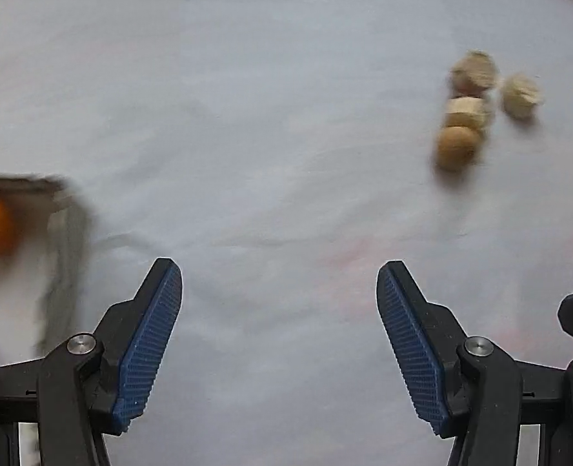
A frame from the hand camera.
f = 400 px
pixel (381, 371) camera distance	7 in
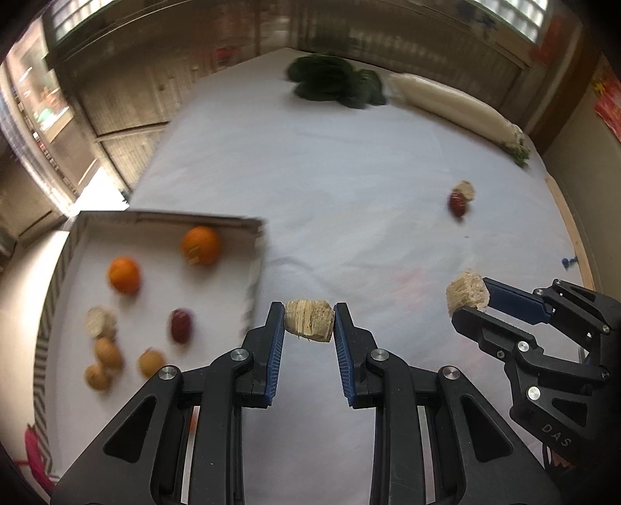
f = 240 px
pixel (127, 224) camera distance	8 in
